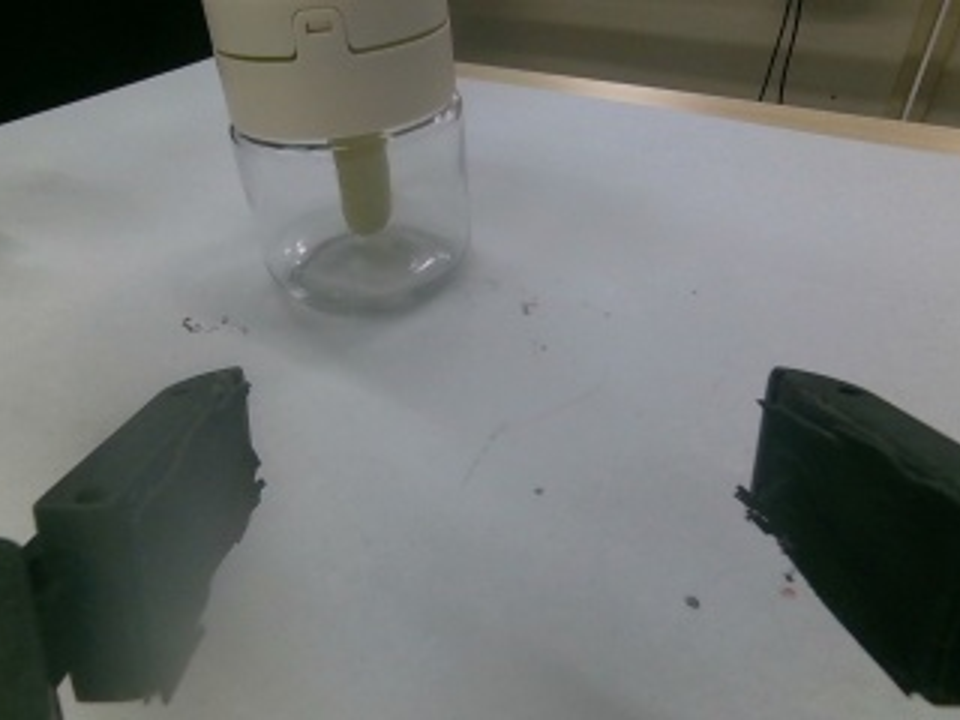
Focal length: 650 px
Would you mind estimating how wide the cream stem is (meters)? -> 0.016 metres
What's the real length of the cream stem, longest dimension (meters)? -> 0.034 metres
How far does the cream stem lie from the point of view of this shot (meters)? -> 0.220 metres
